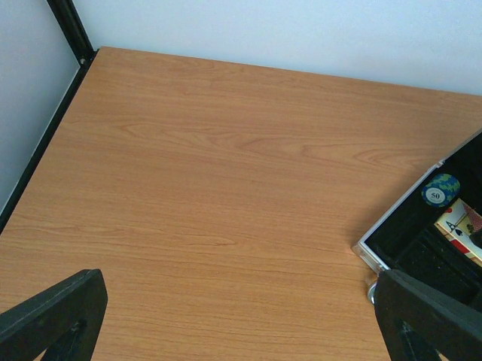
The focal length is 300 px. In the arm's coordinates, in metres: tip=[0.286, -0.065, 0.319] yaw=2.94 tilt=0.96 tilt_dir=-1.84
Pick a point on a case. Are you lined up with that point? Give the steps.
Case: pixel (405, 241)
Going straight down, the gripper lands at: (218, 335)
Error right in the picture ≈ 0.262 m
Error up in the picture ≈ 0.119 m
Picture right, in the arm's axes = (cos(yaw), sin(yaw)) = (cos(2.94), sin(2.94)) = (-0.980, 0.200)
Picture up, in the arm's axes = (-sin(yaw), cos(yaw)) = (-0.200, -0.980)
Move = error right · picture right + error up · picture up = 0.262 · (-0.980, 0.200) + 0.119 · (-0.200, -0.980) = (-0.281, -0.064) m
Target = tip + move = (0.286, -0.065) + (-0.281, -0.064) = (0.005, -0.129) m
Length of the move = √((-0.281)² + (-0.064)²) = 0.288 m
Lined up (within 0.02 m)? 0.288 ≥ 0.02, so no
